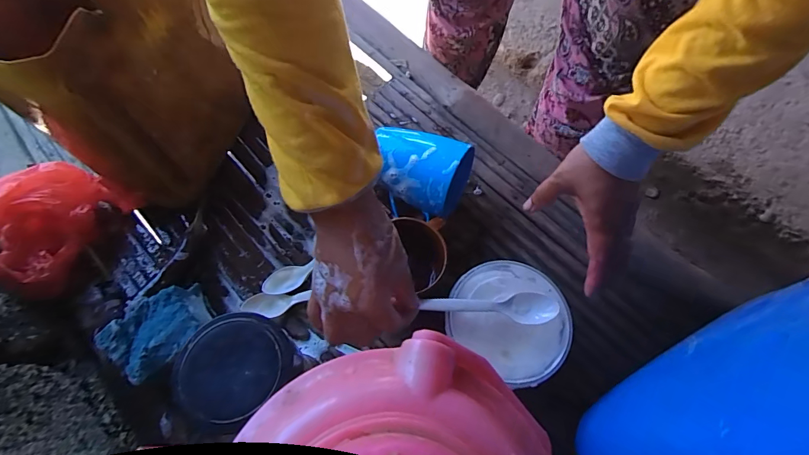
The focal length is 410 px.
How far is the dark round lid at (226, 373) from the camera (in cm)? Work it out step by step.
Opposite edges: (183, 414), (275, 322)
True span ≈ 7.9 cm
Apparent span = sqrt((275 - 183)^2 + (414 - 322)^2) = 130 px
Depth = focal length * true span / apparent span = 410 * 7.9 / 130 = 24.9 cm
